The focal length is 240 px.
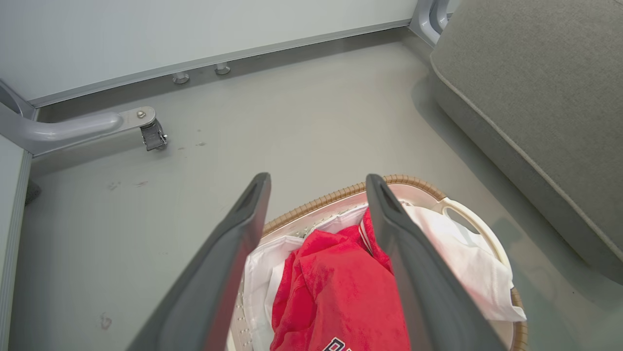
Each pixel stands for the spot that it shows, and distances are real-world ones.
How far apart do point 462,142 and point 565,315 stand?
365 millimetres

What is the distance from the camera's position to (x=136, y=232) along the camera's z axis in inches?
15.59

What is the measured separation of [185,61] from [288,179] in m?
0.340

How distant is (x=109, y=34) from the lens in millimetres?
405

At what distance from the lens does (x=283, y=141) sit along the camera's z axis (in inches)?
20.29

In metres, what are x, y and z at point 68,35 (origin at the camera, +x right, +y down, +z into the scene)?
(-0.414, -0.226, 0.377)

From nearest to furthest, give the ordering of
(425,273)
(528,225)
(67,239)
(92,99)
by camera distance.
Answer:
(425,273)
(67,239)
(528,225)
(92,99)

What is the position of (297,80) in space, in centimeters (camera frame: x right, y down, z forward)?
(-3.6, -23.0, 61.8)

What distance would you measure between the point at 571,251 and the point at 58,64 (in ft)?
3.340

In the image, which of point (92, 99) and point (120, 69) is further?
point (92, 99)

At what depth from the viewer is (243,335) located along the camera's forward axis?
10.34 inches

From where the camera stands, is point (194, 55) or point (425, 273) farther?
point (194, 55)

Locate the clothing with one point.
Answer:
(335,287)

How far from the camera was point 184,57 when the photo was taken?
0.497m

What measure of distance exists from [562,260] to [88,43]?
3.132 ft

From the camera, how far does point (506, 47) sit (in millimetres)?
359

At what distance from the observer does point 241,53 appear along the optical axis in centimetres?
54.7

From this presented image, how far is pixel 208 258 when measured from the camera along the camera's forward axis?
0.213 feet
